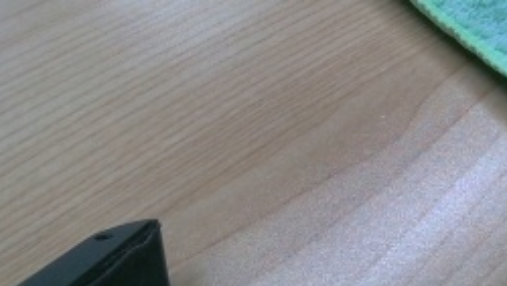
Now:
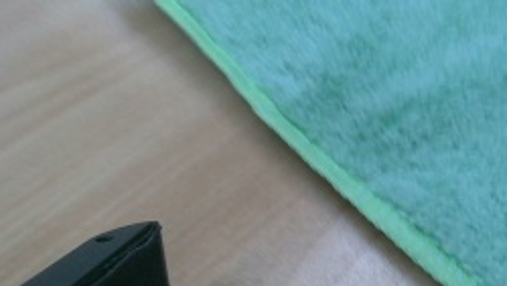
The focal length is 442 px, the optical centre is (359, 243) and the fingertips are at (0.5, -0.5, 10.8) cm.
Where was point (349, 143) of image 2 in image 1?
[469, 8]
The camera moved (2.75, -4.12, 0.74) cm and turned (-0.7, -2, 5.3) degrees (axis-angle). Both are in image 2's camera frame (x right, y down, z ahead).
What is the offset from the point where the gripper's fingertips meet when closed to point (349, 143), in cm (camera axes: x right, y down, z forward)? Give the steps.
Match in image 1: (469, 8)
Lens distortion: small
Corrected for the turn = (469, 8) rotated by (0.7, 2, -5.3) degrees = (463, -11)
Shift in y = -11 − 143 = -154 px
Pixels from centre = -11 − 243 = -254 px
Depth = (focal length × move down − pixels from centre × move ahead) ÷ shift = (442 × (-4.12) − (-254) × 0.74) ÷ (-154) = (-1821.04 − (-187.96)) ÷ (-154) = -1633.08 ÷ (-154) = 10.6 cm
Right of the camera = (x − centre x) × depth ÷ focal length = (349 − 359) × 10.6 ÷ 442 = -0.2 cm
Down from the camera = (y − centre y) × depth ÷ focal length = (143 − 243) × 10.6 ÷ 442 = -2.4 cm
From the fingertips = (right, down, depth) − fingertips = (-0.2, -2.4, 10.6) − (0.5, -0.5, 10.8) = (-0.7, -1.9, -0.2) cm
Is that point where the fingertips would close? no
